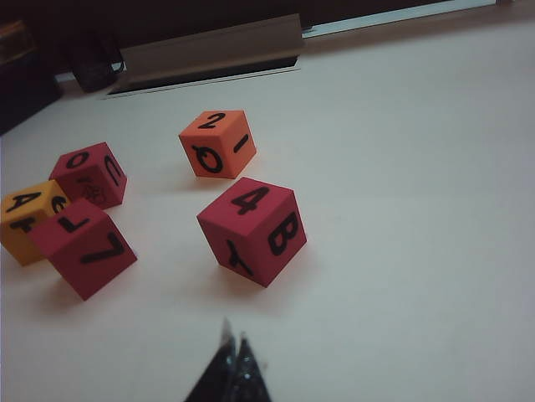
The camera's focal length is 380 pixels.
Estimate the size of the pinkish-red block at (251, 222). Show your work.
True size ≈ 6.9 cm
Edge pixels: (222, 193), (289, 260)
Size in the image = √((289 − 222)² + (260 − 193)²) = 95 px
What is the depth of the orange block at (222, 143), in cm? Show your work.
True size ≈ 6.9 cm
Edge pixels: (187, 155), (251, 134)
Size in the image = √((251 − 187)² + (155 − 134)²) = 67 px
Distance = focal length × true size ÷ size in the image = 380 × 6.9 ÷ 67 = 39.1 cm
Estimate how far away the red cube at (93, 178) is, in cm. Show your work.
True size ≈ 6.5 cm
Edge pixels: (62, 189), (121, 169)
Size in the image = √((121 − 62)² + (189 − 169)²) = 62 px
Distance = focal length × true size ÷ size in the image = 380 × 6.5 ÷ 62 = 39.8 cm
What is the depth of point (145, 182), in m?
0.426
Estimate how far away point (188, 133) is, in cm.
37.8
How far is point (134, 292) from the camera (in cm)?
29.4
